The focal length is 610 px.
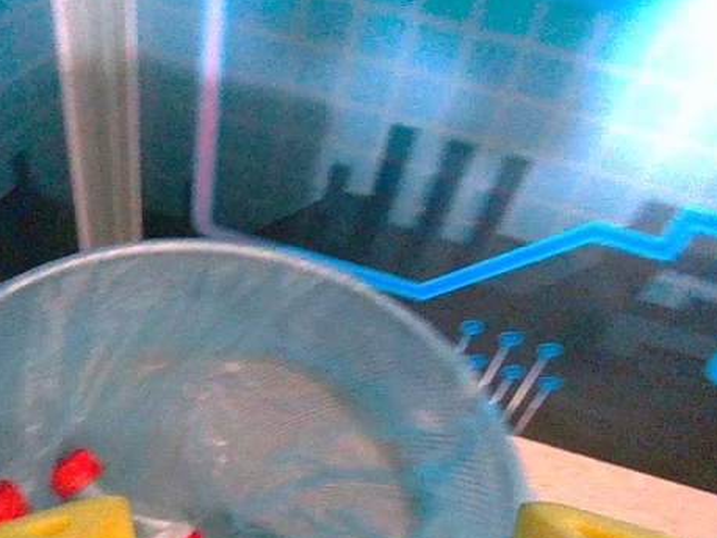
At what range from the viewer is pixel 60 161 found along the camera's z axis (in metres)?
0.454

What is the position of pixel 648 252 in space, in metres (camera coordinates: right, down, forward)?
(0.224, -0.012, 0.488)

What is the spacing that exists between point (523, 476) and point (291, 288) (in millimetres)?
149

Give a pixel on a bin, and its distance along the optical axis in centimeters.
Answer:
(282, 271), 32.6 centimeters

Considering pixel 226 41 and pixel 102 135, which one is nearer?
pixel 226 41

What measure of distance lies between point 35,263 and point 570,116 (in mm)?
409

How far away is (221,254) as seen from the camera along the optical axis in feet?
1.057

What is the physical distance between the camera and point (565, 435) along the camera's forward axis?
629mm

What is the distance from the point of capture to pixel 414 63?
428mm

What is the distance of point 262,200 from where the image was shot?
1.698 feet

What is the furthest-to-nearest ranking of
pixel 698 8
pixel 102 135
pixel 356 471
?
pixel 102 135 > pixel 698 8 > pixel 356 471

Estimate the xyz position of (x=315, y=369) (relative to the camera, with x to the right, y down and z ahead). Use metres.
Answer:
(-0.025, 0.058, 0.347)

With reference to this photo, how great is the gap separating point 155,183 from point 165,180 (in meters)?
0.011

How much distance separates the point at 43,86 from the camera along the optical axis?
40.6cm

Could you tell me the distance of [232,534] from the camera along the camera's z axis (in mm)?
445

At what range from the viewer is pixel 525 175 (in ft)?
1.532

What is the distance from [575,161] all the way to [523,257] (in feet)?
0.295

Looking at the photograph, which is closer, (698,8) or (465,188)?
(698,8)
